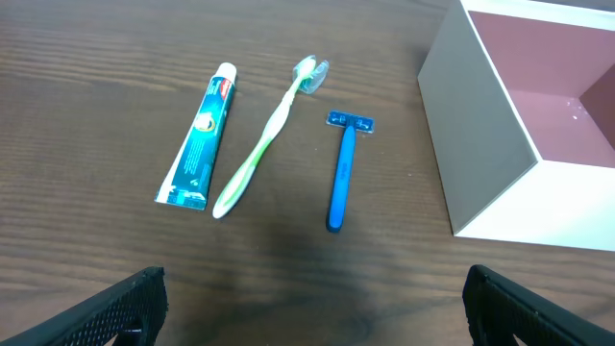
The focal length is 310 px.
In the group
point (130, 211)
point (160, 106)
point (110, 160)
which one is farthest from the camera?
point (160, 106)

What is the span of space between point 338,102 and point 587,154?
244 mm

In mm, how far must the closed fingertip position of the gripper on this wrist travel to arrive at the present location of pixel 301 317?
108

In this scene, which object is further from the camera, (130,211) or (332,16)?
(332,16)

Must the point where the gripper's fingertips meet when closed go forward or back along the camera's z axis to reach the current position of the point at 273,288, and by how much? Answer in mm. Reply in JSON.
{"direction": "forward", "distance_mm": 102}

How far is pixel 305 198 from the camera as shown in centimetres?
23.8

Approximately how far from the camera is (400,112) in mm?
305

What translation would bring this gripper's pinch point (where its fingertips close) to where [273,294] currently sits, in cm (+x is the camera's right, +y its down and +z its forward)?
(-2.2, 4.2, 10.0)

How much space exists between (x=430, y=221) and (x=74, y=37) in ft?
1.29

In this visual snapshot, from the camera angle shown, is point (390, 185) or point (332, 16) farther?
point (332, 16)

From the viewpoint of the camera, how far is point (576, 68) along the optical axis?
314mm

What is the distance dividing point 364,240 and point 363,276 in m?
0.03

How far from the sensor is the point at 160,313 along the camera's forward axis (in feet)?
0.31

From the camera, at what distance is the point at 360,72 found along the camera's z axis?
33.6 centimetres

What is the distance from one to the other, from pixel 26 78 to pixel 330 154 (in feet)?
0.93

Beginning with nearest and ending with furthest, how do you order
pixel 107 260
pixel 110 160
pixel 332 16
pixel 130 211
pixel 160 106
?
pixel 107 260
pixel 130 211
pixel 110 160
pixel 160 106
pixel 332 16

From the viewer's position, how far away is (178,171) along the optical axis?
8.82 inches

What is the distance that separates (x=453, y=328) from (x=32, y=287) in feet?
0.84

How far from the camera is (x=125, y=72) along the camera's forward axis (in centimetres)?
29.9

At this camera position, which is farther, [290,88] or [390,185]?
[290,88]

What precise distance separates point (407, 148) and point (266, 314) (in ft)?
0.59

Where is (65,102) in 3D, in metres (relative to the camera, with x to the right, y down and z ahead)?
(-0.212, -0.062, 0.269)

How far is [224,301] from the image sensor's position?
0.623 feet

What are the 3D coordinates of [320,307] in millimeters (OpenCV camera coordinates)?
(7, 83, 194)

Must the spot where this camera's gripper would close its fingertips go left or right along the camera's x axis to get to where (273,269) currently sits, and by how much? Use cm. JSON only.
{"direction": "left", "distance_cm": 2.2}

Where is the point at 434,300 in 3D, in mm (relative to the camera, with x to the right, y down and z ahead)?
(82, 83, 203)

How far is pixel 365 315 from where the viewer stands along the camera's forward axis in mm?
193
